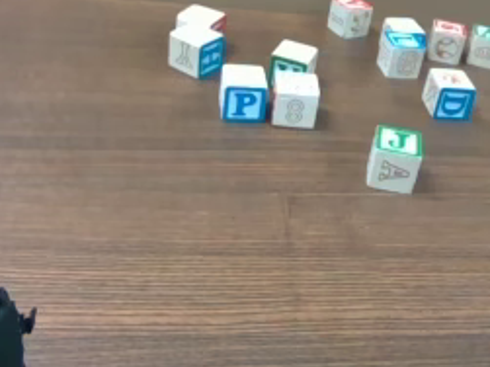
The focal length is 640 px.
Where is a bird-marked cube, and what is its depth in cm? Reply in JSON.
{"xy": [395, 161], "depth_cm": 39.8}
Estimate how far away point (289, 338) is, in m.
0.297
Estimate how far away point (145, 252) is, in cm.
32.7
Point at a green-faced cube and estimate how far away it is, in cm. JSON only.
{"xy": [487, 47], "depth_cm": 58.8}
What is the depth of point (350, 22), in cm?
59.2
